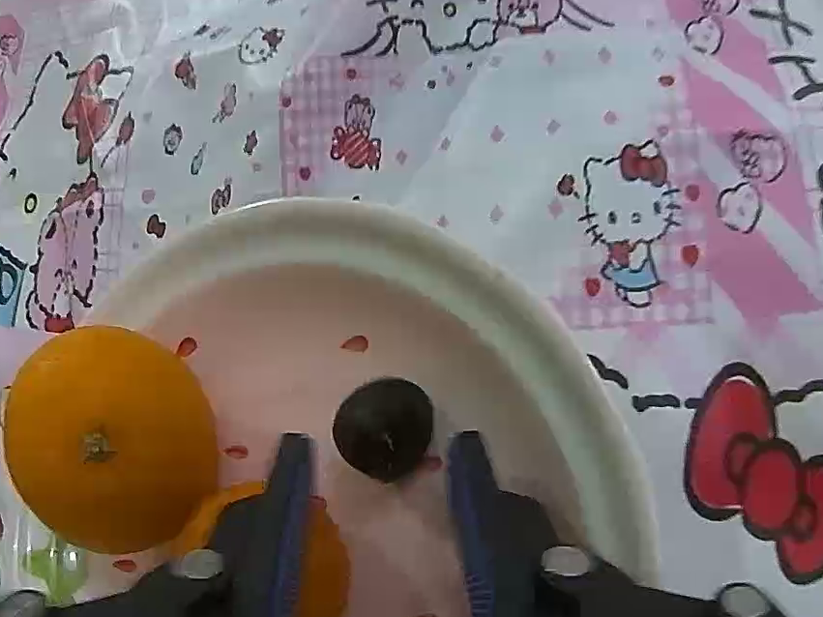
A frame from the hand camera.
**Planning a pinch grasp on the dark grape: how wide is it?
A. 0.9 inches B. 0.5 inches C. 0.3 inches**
A

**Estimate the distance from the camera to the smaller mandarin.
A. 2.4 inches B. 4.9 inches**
B

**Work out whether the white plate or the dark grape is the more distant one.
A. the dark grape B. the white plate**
A

